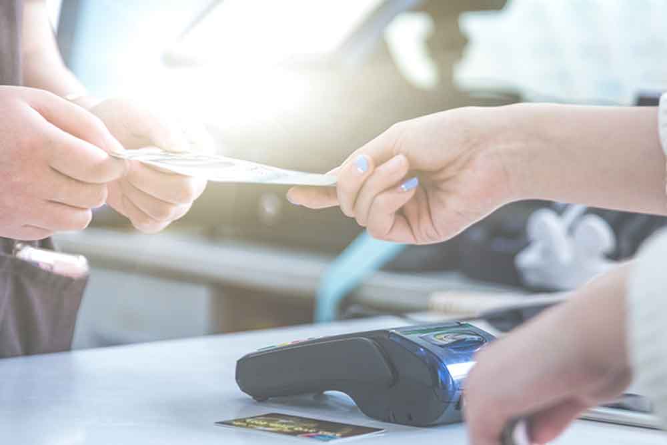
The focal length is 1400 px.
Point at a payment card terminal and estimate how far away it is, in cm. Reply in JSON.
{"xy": [374, 369], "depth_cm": 87.1}
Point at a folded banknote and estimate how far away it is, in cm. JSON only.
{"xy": [223, 167], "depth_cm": 90.3}
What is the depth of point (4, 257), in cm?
106.3
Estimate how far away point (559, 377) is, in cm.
64.7
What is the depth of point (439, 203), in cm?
103.1
